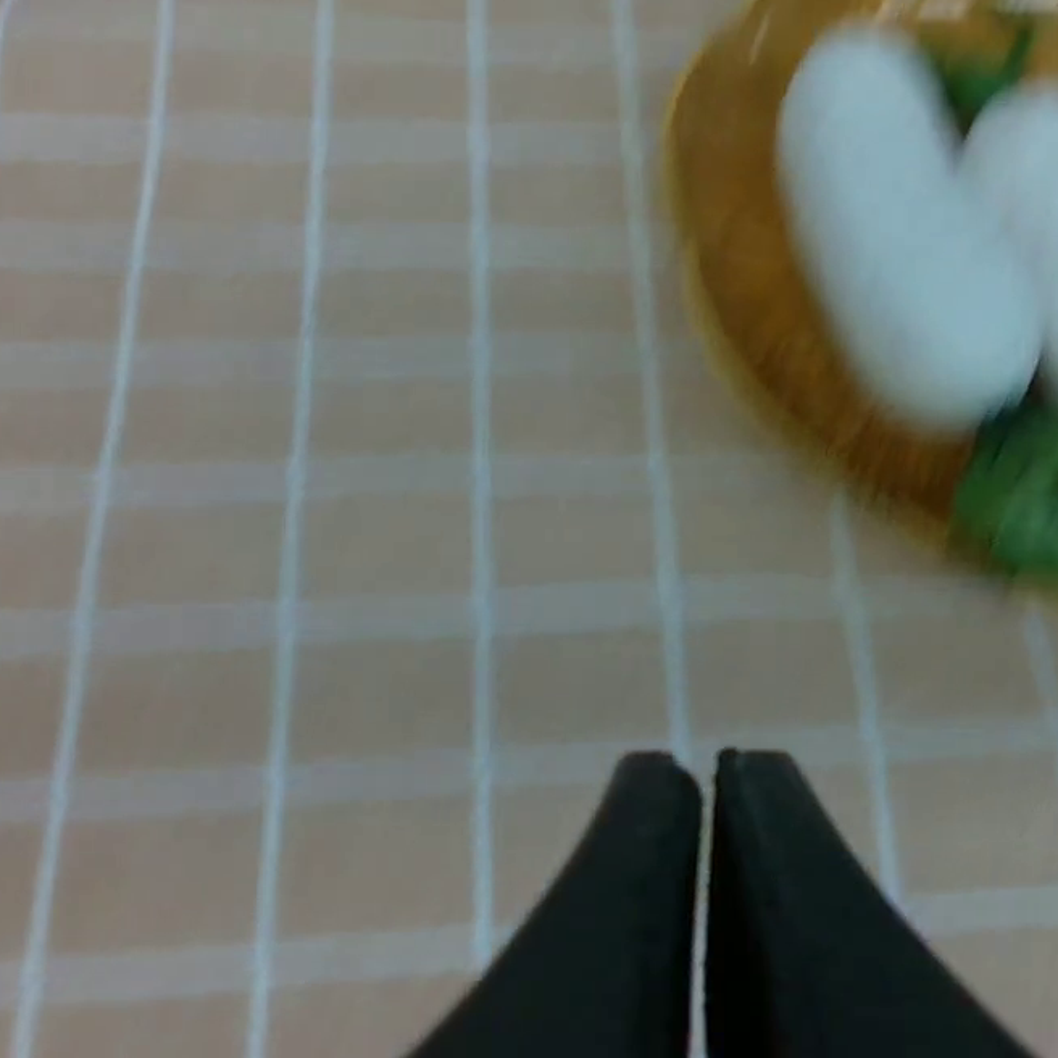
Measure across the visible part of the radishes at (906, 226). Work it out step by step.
True size ≈ 4.2 cm
Opposite edges: (809, 275), (976, 192)
Size in the image = √((976 - 809)² + (275 - 192)²) = 186 px
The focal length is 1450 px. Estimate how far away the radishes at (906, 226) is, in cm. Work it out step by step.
Depth = focal length × true size / size in the image = 1450 × 4.2 / 186 = 32.7 cm
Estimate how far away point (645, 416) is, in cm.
38.3
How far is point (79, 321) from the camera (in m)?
0.381
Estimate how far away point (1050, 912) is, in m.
0.332
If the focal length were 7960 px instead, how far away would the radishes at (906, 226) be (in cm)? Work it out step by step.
Depth = focal length × true size / size in the image = 7960 × 4.2 / 186 = 179.7 cm
